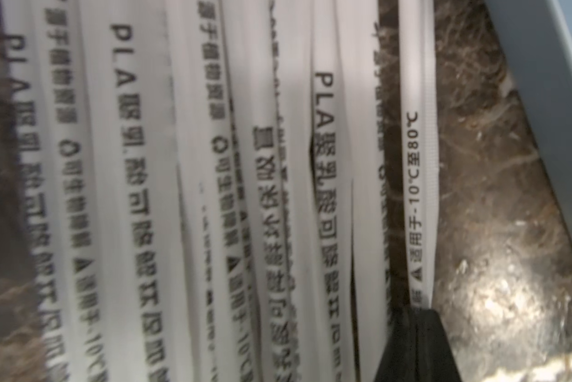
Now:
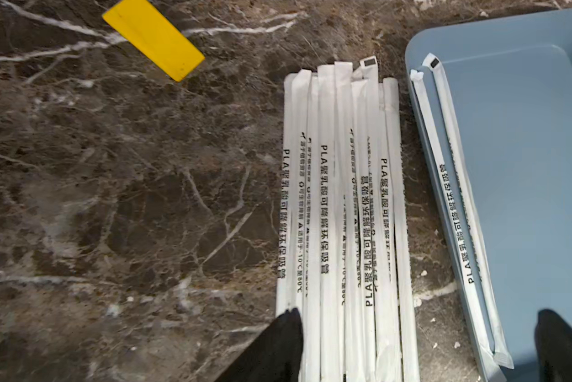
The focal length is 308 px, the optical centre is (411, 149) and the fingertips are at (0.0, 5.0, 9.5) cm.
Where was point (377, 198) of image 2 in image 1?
[301, 192]
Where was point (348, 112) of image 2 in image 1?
out of view
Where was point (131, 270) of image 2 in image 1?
out of view
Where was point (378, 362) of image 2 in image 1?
out of view
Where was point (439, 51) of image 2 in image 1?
out of view
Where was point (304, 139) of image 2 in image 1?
[59, 2]
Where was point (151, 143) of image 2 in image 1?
out of view
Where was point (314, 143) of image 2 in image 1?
[89, 19]
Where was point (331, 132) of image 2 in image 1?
out of view
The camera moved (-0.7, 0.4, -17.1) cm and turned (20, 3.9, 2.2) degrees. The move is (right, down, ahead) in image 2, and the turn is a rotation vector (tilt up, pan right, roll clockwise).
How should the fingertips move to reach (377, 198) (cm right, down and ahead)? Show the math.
Same point in image 1: (301, 192)
Lens distortion: small
With the camera's turn undone = (301, 192) rotated by (-20, -3.9, -2.2) degrees = (265, 321)
Parallax in y = 321 - 198 = 123 px
Pixels from centre = 321 - 149 = 172 px
Depth = (focal length * move down - pixels from centre * move ahead) / parallax = (308 * 0.4 - 172 * (-17.1)) / 123 = (123.2 - (-2941.2)) / 123 = 3064.4 / 123 = 24.9 cm
Right of the camera ~ -2.8 cm
Down from the camera ~ 3.7 cm
Offset = (right, down, depth) - fingertips = (-2.8, 3.7, 24.9) - (0.0, 5.0, 9.5) = (-2.8, -1.3, 15.4) cm
Would closing now pinch that exact spot? no
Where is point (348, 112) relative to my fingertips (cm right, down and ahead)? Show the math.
Same point in image 1: out of view, so can't triangulate
Depth ~ 25.5 cm
Right of the camera ~ -5.2 cm
Down from the camera ~ -2.8 cm
Offset = (right, down, depth) - fingertips = (-5.2, -2.8, 25.5) - (0.0, 5.0, 9.5) = (-5.2, -7.8, 16.0) cm
Would closing now pinch that exact spot? no
